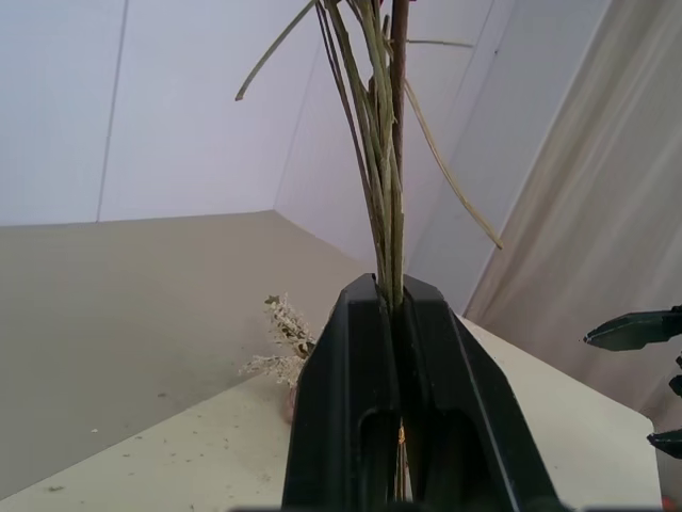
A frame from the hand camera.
Between point (610, 143) and point (217, 403), what's closest to the camera?
point (217, 403)

Which one is farther, camera-wise: point (85, 140) or point (474, 365)?
point (85, 140)

How far is point (474, 365) from point (610, 143)?
~179.4 centimetres

Camera distance of point (309, 378)?
~6.6 centimetres

At what distance from the camera does point (109, 430) appear?
~32.8 centimetres

Next, the distance between point (309, 378) and point (85, 140).
~64.9 centimetres

Using depth, how far is point (109, 430) from point (654, 329)?
~39.7 centimetres

